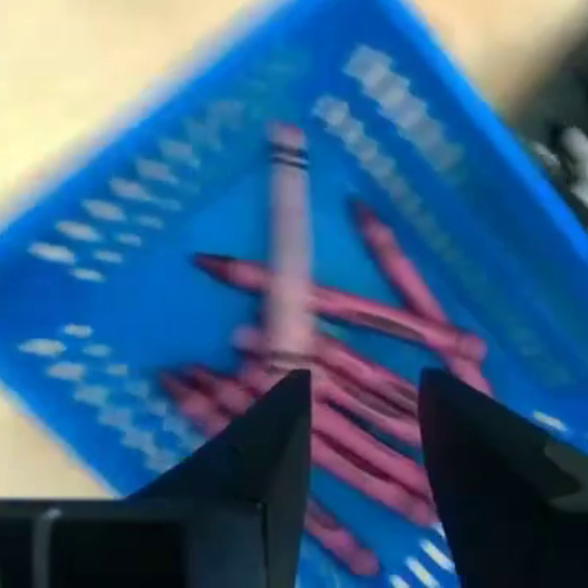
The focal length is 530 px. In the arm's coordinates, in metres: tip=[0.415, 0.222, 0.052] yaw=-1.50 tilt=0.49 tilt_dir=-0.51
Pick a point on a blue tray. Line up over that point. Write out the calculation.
Blue tray: at (84, 307)
Where the gripper would land: (307, 363)
Offset right in the image ~ -0.063 m
Offset up in the image ~ 0.015 m
Image right, in the arm's axes = (cos(yaw), sin(yaw)) = (cos(-1.50), sin(-1.50)) = (0.071, -0.997)
Image up, in the arm's axes = (-sin(yaw), cos(yaw)) = (0.997, 0.071)
Move = offset right * image right + offset up * image up = -0.063 * (0.071, -0.997) + 0.015 * (0.997, 0.071) = (0.010, 0.064) m
Goal = tip + move = (0.415, 0.222) + (0.010, 0.064) = (0.425, 0.286) m
Distance to move = sqrt(0.010**2 + 0.064**2) = 0.065 m
Lined up before moving (within 0.02 m)? 0.065 >= 0.02, so no
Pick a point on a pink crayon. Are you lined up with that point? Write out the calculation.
Pink crayon: at (237, 273)
Where the gripper would land: (307, 363)
Offset right in the image ~ -0.021 m
Offset up in the image ~ 0.027 m
Image right, in the arm's axes = (cos(yaw), sin(yaw)) = (cos(-1.50), sin(-1.50)) = (0.071, -0.997)
Image up, in the arm's axes = (-sin(yaw), cos(yaw)) = (0.997, 0.071)
Move = offset right * image right + offset up * image up = -0.021 * (0.071, -0.997) + 0.027 * (0.997, 0.071) = (0.025, 0.023) m
Goal = tip + move = (0.415, 0.222) + (0.025, 0.023) = (0.440, 0.245) m
Distance to move = sqrt(0.025**2 + 0.023**2) = 0.034 m
Lined up (within 0.02 m)? 0.034 >= 0.02, so no
